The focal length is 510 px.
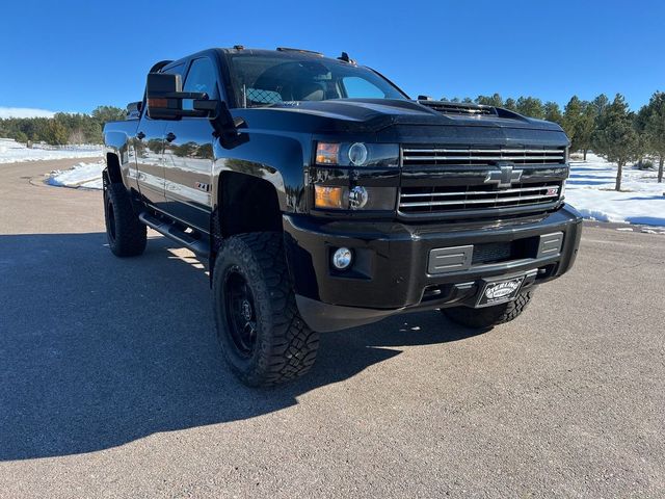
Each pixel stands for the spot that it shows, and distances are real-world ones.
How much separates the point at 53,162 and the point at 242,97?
37318 mm

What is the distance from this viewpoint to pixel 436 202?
2473mm

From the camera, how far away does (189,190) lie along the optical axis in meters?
3.96

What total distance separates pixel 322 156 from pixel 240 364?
1342 mm

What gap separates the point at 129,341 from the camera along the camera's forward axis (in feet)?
11.9

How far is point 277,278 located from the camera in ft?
8.83

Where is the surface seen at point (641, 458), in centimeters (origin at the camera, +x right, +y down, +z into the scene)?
(139, 94, 230)

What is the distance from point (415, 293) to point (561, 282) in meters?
3.47

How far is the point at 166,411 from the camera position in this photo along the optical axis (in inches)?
106

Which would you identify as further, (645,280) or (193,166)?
(645,280)

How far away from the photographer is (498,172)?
8.50ft

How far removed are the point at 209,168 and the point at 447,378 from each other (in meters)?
2.05

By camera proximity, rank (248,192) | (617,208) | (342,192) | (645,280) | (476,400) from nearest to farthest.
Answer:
(342,192)
(476,400)
(248,192)
(645,280)
(617,208)

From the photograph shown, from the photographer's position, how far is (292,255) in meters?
2.48

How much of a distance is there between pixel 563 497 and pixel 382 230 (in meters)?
1.32

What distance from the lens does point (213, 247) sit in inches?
142

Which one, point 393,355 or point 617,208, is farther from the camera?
point 617,208

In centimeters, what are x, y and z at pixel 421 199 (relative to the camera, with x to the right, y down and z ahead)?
(42, -24, 243)

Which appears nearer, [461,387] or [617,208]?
[461,387]

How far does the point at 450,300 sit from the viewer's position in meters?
2.55

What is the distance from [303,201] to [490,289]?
3.50ft

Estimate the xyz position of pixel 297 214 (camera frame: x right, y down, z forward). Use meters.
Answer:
(-0.17, -0.17, 2.47)

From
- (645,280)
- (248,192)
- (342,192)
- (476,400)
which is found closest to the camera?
(342,192)
